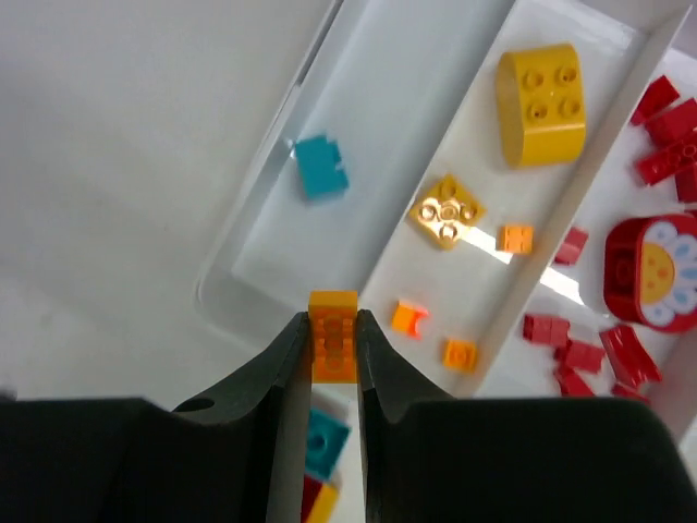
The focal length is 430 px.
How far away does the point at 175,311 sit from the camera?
0.280m

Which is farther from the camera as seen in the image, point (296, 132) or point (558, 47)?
point (296, 132)

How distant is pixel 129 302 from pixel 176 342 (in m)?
0.042

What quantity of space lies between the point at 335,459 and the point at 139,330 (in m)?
0.153

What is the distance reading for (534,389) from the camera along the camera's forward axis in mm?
261

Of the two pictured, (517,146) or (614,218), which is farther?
(614,218)

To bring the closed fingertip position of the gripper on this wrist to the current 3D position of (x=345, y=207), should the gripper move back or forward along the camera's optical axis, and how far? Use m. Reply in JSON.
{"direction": "forward", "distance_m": 0.113}

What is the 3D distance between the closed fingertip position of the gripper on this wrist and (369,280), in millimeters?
113

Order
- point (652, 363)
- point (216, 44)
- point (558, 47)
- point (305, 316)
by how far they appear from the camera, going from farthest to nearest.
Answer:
point (216, 44)
point (652, 363)
point (558, 47)
point (305, 316)

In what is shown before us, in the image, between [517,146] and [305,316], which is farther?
[517,146]

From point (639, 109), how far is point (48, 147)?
0.366 meters

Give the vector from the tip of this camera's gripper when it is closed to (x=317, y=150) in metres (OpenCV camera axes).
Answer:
(-0.013, -0.080, 0.081)

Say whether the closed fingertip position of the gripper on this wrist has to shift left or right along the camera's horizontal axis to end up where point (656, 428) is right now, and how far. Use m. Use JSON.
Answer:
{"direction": "right", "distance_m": 0.029}

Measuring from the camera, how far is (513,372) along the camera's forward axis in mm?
261

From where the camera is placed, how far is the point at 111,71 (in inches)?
10.81

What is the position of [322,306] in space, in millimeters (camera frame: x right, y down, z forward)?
(-9, 14, 140)

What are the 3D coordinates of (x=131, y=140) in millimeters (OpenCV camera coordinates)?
(-142, -81, 276)

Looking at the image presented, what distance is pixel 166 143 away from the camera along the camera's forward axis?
0.901 ft

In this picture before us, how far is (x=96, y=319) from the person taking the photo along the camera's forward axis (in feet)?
0.935

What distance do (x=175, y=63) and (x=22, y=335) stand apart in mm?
209

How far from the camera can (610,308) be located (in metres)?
0.253

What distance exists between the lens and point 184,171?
275mm

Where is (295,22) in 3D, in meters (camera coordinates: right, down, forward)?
(-0.034, -0.150, 0.264)

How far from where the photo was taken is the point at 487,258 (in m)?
0.258

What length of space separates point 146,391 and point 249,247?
4.80 inches

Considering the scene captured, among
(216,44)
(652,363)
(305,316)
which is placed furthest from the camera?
(216,44)

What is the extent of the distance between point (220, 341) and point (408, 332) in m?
0.122
